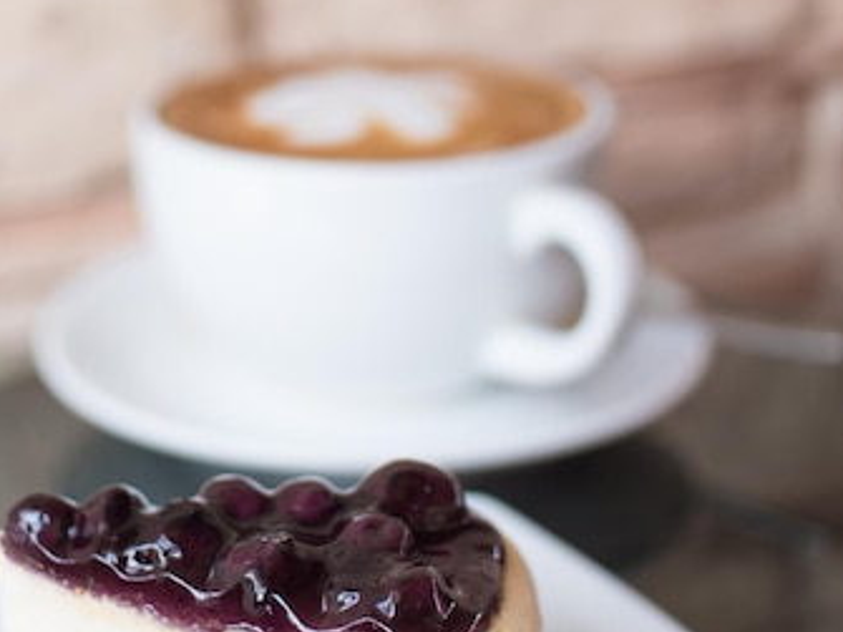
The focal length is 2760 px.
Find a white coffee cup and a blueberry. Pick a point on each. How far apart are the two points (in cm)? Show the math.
White coffee cup: pixel (393, 258), depth ≈ 59.6 cm
Blueberry: pixel (416, 494), depth ≈ 47.0 cm
Gap in the image plane ≈ 4.2 cm
Depth gap = 59.6 - 47.0 = 12.6 cm
Straight-line distance = sqrt(gap in the image plane^2 + depth gap^2) = sqrt(4.2^2 + 12.6^2) = 13.3 cm
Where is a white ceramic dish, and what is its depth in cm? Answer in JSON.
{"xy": [290, 434], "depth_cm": 59.5}
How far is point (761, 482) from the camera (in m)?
0.604
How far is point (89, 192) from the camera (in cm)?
71.7
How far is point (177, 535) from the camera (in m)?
0.461
